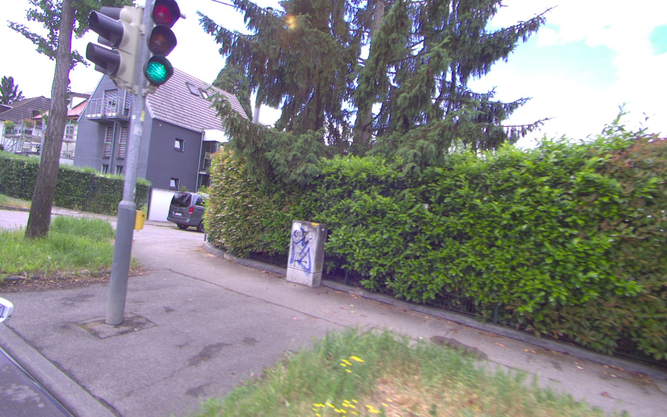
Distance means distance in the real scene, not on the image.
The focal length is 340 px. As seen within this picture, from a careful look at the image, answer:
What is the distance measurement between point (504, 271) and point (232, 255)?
567cm

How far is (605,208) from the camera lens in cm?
427

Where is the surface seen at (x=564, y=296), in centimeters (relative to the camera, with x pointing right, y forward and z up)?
(288, 431, -95)

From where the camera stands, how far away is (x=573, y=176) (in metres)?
4.58

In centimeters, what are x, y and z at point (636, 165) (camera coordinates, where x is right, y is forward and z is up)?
(368, 419, 62)

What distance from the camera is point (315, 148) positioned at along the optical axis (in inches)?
260

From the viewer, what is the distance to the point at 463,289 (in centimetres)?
514

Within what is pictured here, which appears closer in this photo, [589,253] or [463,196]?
[589,253]

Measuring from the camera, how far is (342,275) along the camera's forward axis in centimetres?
690

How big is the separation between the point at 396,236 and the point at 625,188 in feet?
9.77

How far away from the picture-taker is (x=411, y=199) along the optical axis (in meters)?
5.58

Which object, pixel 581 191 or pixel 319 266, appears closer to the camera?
pixel 581 191

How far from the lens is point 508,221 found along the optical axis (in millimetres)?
4750

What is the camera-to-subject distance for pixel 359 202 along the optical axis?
19.5 ft

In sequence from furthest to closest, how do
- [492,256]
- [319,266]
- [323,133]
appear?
1. [323,133]
2. [319,266]
3. [492,256]

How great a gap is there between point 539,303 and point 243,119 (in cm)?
543

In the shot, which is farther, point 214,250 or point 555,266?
point 214,250

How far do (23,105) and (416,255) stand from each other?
5960cm

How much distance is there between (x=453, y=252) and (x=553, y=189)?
157 centimetres

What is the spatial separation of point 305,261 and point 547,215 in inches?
151

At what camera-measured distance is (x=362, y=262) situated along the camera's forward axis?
5860 mm

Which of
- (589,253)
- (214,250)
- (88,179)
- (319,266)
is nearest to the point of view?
(589,253)

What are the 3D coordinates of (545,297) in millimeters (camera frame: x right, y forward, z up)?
(2755, 4479, -1007)
